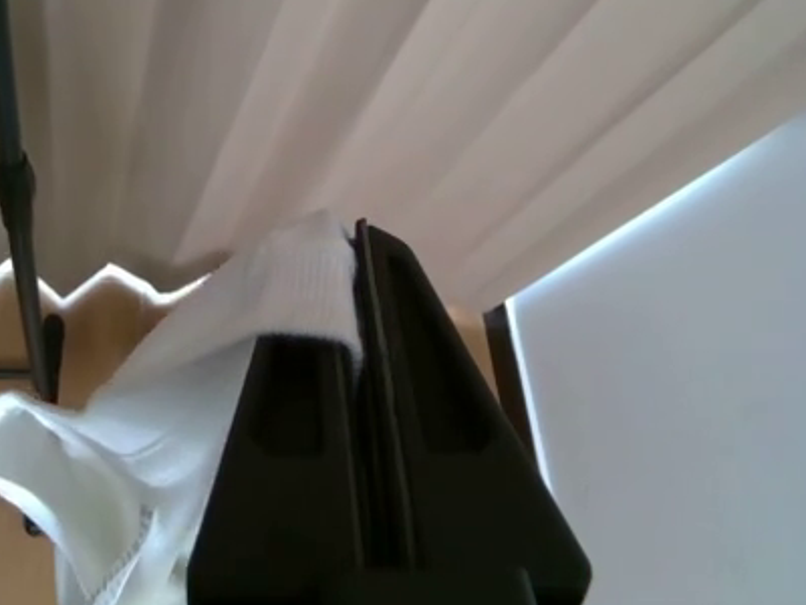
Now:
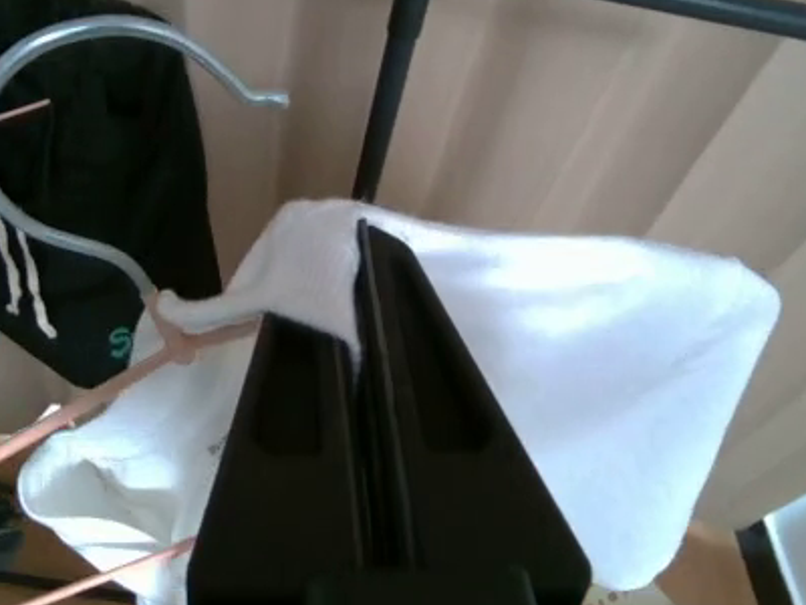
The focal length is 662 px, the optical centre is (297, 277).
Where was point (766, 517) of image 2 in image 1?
[506, 300]
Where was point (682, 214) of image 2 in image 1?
[432, 23]
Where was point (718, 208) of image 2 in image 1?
[468, 17]
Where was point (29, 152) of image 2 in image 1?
out of view
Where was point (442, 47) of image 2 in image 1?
out of view
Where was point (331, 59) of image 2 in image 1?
out of view
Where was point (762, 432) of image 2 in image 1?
[504, 234]
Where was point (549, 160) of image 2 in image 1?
out of view
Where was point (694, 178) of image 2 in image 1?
out of view
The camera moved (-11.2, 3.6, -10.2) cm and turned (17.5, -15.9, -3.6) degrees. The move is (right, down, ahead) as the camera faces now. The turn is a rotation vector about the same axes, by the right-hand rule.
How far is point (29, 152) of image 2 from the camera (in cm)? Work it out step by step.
In image 1: out of view, so can't triangulate
Estimated depth ≈ 60.8 cm
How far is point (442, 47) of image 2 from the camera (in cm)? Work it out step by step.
In image 1: out of view, so can't triangulate
Estimated depth ≈ 71.3 cm
